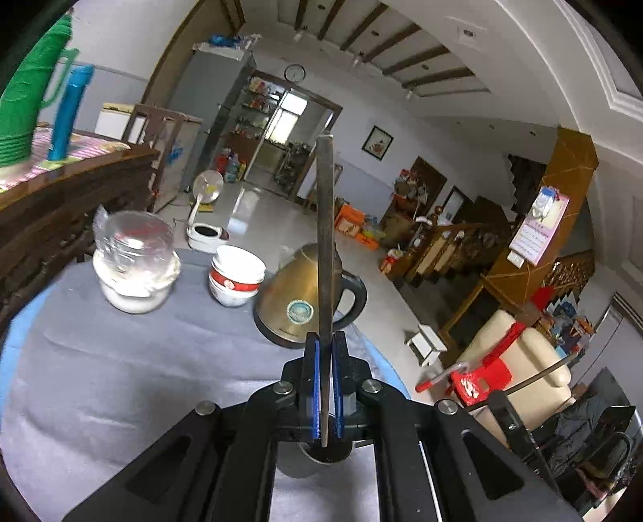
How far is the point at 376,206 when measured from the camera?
4902 mm

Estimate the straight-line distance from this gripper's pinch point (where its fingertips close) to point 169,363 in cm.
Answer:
34.4

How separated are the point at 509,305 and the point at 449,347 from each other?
70.0cm

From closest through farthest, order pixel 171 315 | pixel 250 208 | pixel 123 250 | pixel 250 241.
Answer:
pixel 123 250 < pixel 171 315 < pixel 250 241 < pixel 250 208

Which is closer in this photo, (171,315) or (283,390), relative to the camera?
(283,390)

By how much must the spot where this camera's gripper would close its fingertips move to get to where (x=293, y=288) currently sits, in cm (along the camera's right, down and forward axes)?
(-5.3, -1.0, 34.5)

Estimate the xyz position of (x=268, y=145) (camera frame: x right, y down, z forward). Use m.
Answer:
(-1.056, -2.598, 4.384)

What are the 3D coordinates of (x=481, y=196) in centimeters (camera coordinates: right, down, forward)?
(403.2, -197.9, 503.3)

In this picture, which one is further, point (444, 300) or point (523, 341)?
point (444, 300)

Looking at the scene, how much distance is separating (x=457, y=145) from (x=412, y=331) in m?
4.52

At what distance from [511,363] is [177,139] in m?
3.00

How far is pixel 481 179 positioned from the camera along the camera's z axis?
480.7cm

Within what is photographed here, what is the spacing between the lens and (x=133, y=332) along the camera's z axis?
0.34 meters

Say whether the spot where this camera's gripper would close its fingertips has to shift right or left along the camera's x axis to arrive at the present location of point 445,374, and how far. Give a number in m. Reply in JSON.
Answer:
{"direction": "right", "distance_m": 0.858}

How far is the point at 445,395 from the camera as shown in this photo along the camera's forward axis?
1595 millimetres

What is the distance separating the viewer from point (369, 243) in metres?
4.40

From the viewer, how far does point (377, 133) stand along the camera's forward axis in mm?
4130

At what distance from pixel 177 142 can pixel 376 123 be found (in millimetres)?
3794

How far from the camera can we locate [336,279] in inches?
19.23

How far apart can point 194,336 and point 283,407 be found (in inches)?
16.42

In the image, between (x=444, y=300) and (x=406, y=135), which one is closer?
(x=444, y=300)

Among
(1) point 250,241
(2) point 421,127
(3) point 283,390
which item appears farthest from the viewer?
(2) point 421,127

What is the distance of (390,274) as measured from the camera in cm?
342.3

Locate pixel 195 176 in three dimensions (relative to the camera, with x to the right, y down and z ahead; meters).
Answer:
(-1.474, -1.166, 2.453)

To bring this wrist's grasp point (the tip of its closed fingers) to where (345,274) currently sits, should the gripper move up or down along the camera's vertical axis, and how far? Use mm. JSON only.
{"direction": "up", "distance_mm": 37}

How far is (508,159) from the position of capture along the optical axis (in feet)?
11.06

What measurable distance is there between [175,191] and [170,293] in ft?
7.35
